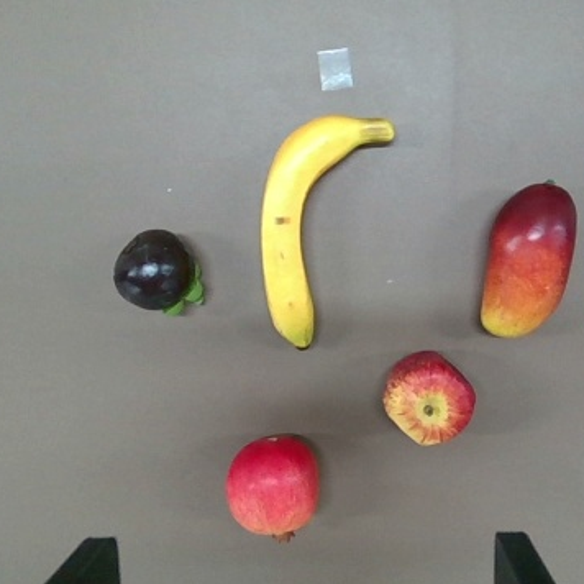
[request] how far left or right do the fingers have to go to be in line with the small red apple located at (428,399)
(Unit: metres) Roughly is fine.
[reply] Right 0.07 metres
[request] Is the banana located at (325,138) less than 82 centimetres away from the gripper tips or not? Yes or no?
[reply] Yes
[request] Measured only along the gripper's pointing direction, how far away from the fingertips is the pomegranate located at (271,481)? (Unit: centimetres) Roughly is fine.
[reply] 32 centimetres
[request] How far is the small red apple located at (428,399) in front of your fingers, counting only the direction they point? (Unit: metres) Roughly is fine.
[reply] 0.31 metres
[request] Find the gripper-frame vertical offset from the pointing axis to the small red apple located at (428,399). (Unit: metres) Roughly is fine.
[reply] Down 0.03 metres
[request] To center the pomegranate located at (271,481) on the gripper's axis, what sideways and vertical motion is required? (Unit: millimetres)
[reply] Left 52 millimetres / down 100 millimetres
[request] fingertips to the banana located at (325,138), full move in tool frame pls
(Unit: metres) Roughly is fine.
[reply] Left 0.01 metres / up 0.16 metres / forward 0.32 metres
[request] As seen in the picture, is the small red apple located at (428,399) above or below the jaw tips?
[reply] Above
